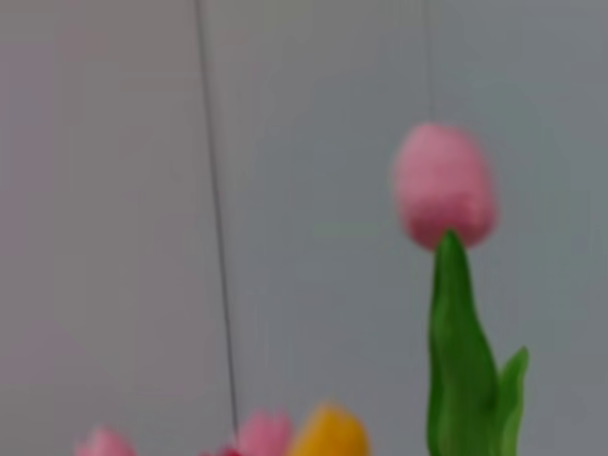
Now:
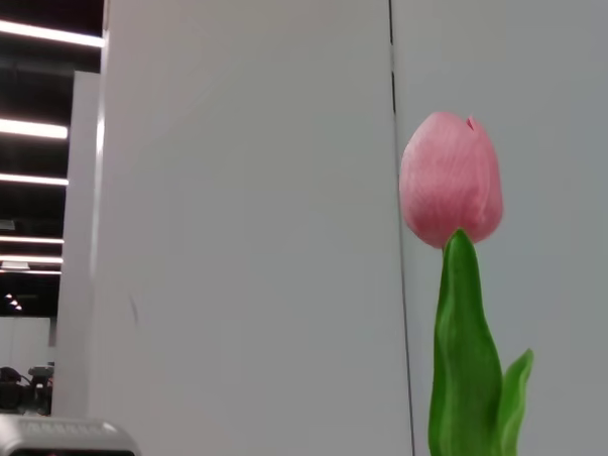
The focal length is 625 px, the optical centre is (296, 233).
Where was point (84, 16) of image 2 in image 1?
out of view
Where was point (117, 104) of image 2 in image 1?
out of view
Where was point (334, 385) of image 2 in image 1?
[139, 245]
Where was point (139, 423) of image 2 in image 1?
out of view
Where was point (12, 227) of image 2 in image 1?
out of view
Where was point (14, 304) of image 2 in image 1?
out of view
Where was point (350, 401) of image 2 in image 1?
[156, 256]
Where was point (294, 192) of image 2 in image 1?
[85, 60]
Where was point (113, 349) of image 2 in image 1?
out of view
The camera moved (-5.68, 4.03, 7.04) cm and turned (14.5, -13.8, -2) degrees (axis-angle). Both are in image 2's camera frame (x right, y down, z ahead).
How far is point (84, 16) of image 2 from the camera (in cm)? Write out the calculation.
Same point in image 1: out of view, so can't triangulate
Estimated depth ≈ 434.2 cm
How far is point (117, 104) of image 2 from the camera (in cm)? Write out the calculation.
Same point in image 1: out of view, so can't triangulate
Estimated depth ≈ 69.9 cm
